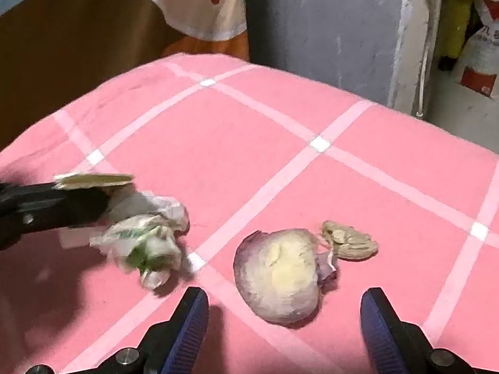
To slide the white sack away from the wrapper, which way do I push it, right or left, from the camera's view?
right
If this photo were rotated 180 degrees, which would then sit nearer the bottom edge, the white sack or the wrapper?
the white sack
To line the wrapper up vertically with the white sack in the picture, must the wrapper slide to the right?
yes
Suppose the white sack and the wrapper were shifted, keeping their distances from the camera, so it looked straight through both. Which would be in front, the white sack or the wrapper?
the wrapper
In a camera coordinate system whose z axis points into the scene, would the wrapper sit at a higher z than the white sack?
no
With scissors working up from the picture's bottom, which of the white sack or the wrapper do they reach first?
the wrapper
